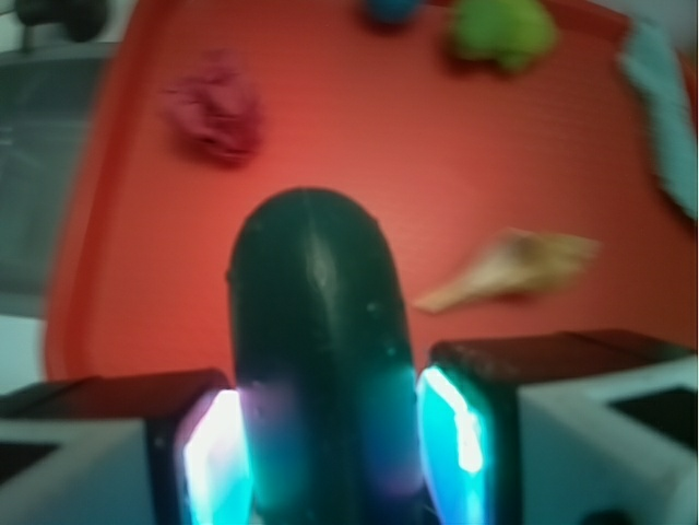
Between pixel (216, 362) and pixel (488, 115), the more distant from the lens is pixel (488, 115).
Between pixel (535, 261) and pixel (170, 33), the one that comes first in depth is pixel (535, 261).
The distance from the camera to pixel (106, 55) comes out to 0.215 metres.
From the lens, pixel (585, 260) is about 0.201 metres away.
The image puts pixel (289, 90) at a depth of 0.212 metres.
